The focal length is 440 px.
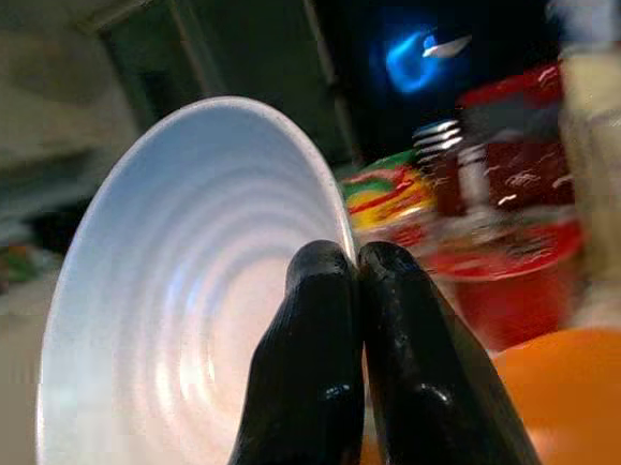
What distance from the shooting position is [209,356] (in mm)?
180

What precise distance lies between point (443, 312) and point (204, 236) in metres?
0.134

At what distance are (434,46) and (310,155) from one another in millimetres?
533

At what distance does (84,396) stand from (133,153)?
10.3 centimetres

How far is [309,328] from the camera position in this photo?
0.065m

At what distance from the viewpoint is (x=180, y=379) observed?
182 millimetres

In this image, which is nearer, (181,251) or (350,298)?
(350,298)

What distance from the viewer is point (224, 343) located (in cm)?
17.7

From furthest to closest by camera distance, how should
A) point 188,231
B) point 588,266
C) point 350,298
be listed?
point 588,266 → point 188,231 → point 350,298

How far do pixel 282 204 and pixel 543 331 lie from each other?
0.300 metres

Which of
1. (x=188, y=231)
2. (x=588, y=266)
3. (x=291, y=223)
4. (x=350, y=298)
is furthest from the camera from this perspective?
(x=588, y=266)

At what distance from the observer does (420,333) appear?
0.064 m

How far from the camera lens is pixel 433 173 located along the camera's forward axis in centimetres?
48.1

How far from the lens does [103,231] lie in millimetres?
188

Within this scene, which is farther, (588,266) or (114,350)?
(588,266)

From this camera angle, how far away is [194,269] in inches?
7.43

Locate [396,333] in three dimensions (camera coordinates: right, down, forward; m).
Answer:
(0.013, 0.015, 0.065)

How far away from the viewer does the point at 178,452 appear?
167 millimetres

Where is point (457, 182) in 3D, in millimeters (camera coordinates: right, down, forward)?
(154, -52, 448)

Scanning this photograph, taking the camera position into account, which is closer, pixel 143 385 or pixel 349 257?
pixel 349 257

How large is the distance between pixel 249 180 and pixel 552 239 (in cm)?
31.6

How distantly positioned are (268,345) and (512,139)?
1.451 feet

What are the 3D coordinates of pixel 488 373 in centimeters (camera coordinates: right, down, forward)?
(2.6, 2.0, 6.2)
